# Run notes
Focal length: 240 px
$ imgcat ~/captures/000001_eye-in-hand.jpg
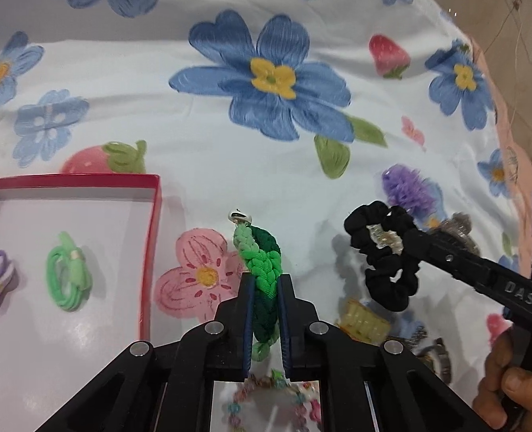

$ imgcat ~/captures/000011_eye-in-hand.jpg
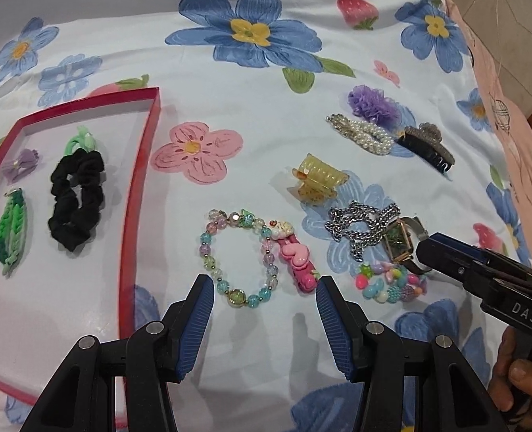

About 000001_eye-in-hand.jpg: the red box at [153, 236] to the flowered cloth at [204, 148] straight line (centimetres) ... 10.2
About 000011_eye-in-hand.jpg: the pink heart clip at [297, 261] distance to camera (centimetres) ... 16.8
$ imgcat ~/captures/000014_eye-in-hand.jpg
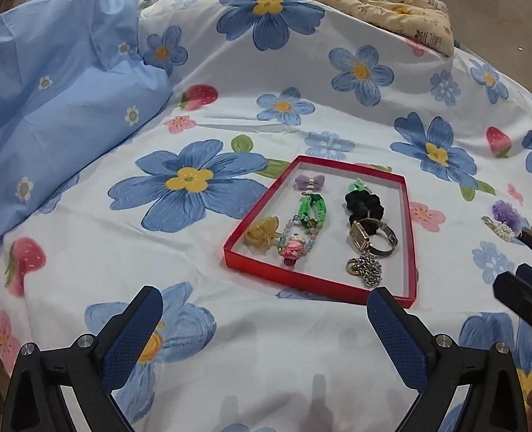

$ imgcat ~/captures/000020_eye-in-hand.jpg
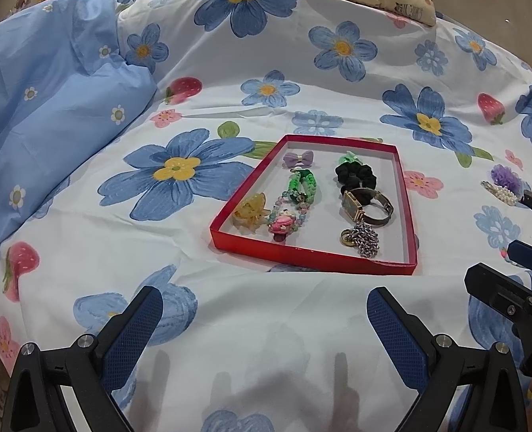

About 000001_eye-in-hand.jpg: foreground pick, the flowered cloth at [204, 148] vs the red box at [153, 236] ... red box
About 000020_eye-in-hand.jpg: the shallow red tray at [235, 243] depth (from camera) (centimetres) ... 24.8
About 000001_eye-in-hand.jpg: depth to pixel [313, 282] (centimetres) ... 18.5
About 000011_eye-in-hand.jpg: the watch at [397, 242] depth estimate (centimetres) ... 19.3
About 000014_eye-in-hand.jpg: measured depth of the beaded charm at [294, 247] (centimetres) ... 27.7
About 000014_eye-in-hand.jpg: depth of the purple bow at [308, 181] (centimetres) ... 40.6
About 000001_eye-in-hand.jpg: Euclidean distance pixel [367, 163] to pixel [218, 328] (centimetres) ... 28.5
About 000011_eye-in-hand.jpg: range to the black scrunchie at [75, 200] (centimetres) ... 14.9
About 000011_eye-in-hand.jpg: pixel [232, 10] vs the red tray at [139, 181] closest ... red tray at [139, 181]
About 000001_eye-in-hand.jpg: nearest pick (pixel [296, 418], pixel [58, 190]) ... pixel [296, 418]
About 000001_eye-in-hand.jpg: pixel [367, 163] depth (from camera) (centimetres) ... 29.6
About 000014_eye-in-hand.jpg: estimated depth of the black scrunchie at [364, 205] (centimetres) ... 35.6
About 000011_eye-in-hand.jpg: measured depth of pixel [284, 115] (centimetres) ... 25.7
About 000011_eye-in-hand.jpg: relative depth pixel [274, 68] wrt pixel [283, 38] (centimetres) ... -7.8
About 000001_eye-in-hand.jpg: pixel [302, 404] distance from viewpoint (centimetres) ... 13.0
